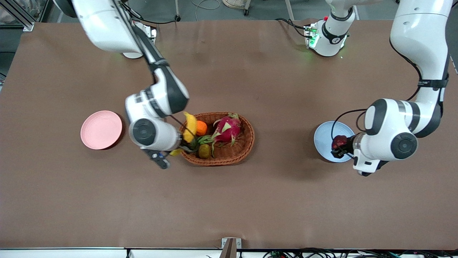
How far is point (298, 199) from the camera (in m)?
1.023
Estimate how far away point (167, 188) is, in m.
1.049
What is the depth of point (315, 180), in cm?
104.9
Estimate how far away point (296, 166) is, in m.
1.075
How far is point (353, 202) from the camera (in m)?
1.010
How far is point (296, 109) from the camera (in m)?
1.173
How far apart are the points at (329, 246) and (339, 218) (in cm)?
12.1
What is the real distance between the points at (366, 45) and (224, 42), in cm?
78.6
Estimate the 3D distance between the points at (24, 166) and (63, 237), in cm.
39.3
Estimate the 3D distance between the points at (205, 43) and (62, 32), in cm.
83.5
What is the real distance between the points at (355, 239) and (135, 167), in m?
0.991
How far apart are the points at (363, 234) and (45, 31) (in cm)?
193.6
